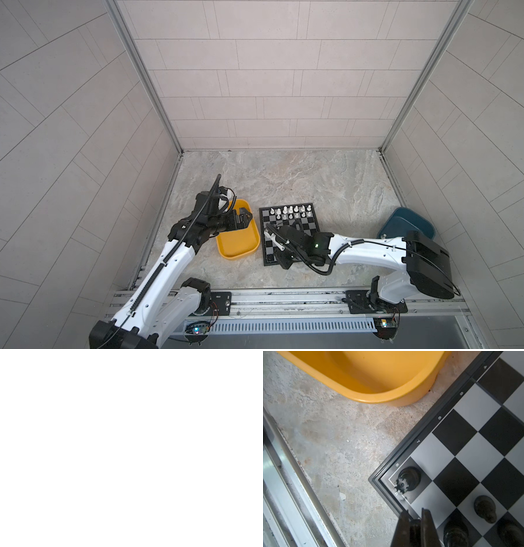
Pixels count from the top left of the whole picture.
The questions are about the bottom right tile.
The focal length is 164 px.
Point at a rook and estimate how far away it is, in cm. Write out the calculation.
Location: (408, 479)
Opposite edges: (399, 473), (416, 486)
Size in pixels = √((416 - 399)² + (486 - 473)²) = 21 px
Physical size ≈ 1.7 cm
Depth = focal length × physical size / size in pixels = 164 × 1.7 / 21 = 13.3 cm
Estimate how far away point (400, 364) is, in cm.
17.6
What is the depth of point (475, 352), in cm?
16.6
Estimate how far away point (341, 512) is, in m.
0.174
